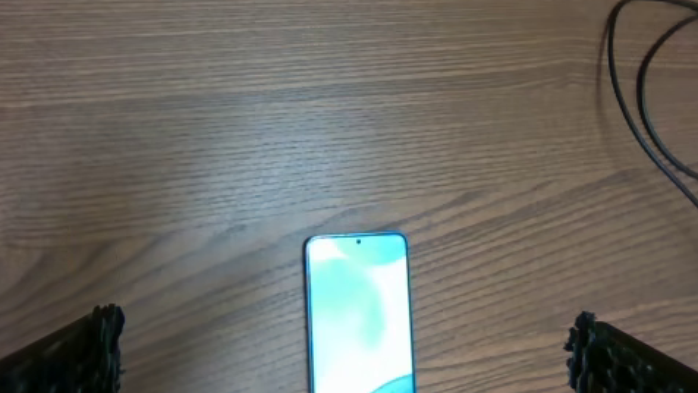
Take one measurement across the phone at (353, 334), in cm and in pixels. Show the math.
Physical span ≈ 7.6 cm
Endpoints: (307, 337), (413, 332)
Apparent span = sqrt((413 - 307)^2 + (337 - 332)^2) = 106 px
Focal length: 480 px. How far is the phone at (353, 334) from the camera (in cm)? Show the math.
Depth = focal length * physical span / apparent span = 480 * 7.6 / 106 = 34.4 cm
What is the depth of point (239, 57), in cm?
33.6
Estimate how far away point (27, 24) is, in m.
0.299
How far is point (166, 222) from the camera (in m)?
0.310
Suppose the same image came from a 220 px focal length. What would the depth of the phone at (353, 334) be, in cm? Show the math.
Depth = focal length * physical span / apparent span = 220 * 7.6 / 106 = 15.8 cm
